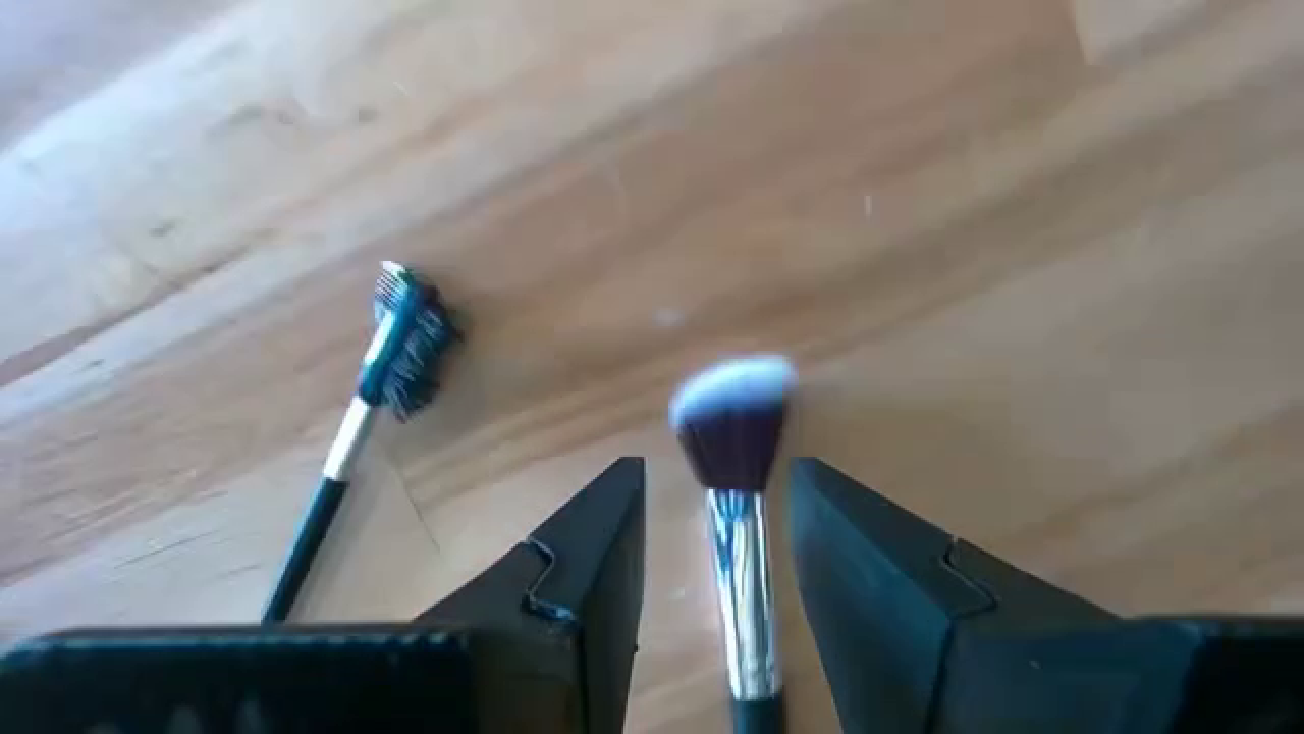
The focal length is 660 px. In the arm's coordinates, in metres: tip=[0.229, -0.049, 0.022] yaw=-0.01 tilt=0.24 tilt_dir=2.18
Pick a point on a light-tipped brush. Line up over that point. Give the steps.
Light-tipped brush: pixel (730, 400)
Where the gripper would land: (735, 432)
Error right in the picture ~ -0.001 m
Error up in the picture ~ 0.006 m
Picture right, in the arm's axes = (cos(yaw), sin(yaw)) = (cos(-0.01), sin(-0.01)) = (1.000, -0.010)
Picture up, in the arm's axes = (-sin(yaw), cos(yaw)) = (0.010, 1.000)
Move = error right * picture right + error up * picture up = -0.001 * (1.000, -0.010) + 0.006 * (0.010, 1.000) = (-0.001, 0.006) m
New position = tip + move = (0.229, -0.049) + (-0.001, 0.006) = (0.228, -0.043) m
Length of the move = sqrt((-0.001)**2 + 0.006**2) = 0.006 m
Lined up before the move (within 0.02 m)? 0.006 < 0.02, so yes
